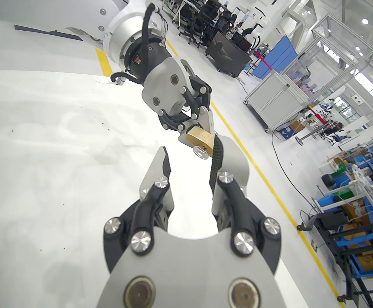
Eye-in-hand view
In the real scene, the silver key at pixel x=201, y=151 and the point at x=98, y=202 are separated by 24.5 centimetres, point to point.
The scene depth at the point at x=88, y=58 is 148.3 centimetres.
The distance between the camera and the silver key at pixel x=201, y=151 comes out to 17.3 centimetres.
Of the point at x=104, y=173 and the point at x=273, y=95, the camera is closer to the point at x=104, y=173.
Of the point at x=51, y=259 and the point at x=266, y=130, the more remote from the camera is the point at x=266, y=130.
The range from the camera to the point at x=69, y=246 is 21.4 centimetres.
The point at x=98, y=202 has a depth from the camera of 26.9 centimetres.
